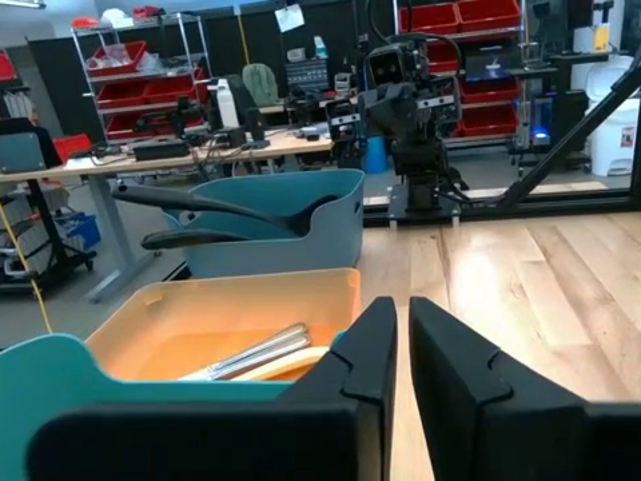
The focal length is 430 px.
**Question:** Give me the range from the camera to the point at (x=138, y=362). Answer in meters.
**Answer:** 0.49 meters

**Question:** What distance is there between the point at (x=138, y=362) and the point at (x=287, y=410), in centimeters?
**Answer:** 51 centimeters

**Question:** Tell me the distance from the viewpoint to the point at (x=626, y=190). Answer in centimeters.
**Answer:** 70 centimeters

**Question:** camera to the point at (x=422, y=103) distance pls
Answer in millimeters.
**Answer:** 545 millimeters

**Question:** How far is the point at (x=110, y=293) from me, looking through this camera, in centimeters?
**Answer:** 282 centimeters

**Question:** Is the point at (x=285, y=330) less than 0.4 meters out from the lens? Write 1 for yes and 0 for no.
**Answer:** 0

